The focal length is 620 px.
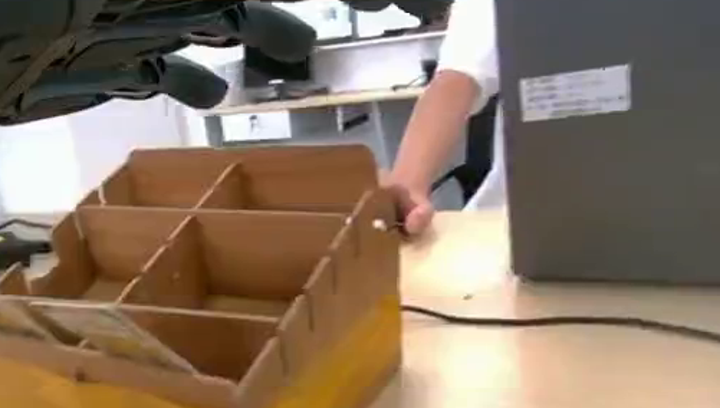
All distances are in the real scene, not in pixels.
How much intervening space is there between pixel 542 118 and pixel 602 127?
0.038m

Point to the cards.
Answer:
(88, 326)

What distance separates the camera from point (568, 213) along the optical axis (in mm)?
446

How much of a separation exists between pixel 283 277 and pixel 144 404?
0.349ft

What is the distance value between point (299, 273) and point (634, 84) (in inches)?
9.53

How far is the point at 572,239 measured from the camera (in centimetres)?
45.2

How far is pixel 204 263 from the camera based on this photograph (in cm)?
35.8

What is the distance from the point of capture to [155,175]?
422mm

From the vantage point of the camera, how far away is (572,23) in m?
0.407

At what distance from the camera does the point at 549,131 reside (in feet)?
1.416

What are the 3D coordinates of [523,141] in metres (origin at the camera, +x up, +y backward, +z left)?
(0.041, -0.439, -0.110)

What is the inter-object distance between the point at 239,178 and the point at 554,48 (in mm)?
216

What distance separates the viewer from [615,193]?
1.415ft

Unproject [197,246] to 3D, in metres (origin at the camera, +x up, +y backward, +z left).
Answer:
(-0.025, -0.353, 0.095)

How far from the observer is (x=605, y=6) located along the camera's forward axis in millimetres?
398
